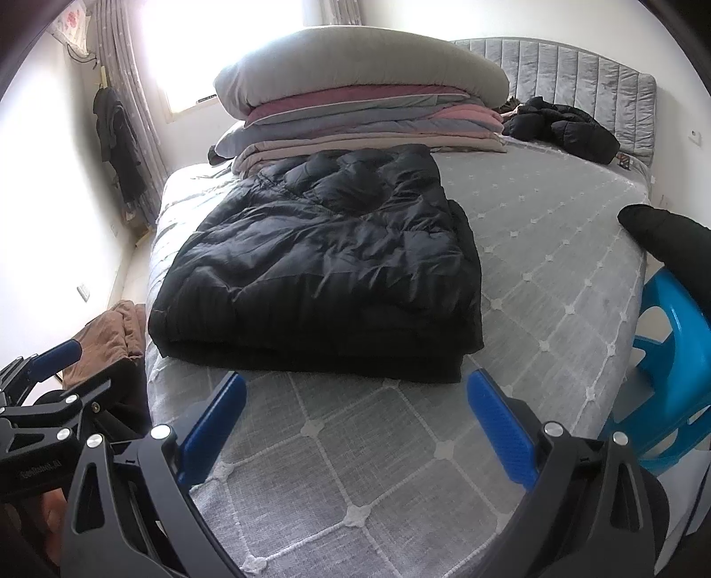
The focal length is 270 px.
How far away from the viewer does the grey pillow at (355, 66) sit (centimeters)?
55.3

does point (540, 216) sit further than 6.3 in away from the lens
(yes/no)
yes

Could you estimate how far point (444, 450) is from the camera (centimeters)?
15.7

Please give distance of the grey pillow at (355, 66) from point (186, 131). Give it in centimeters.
159.3

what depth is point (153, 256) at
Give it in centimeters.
48.7

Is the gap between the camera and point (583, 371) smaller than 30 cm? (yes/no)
yes

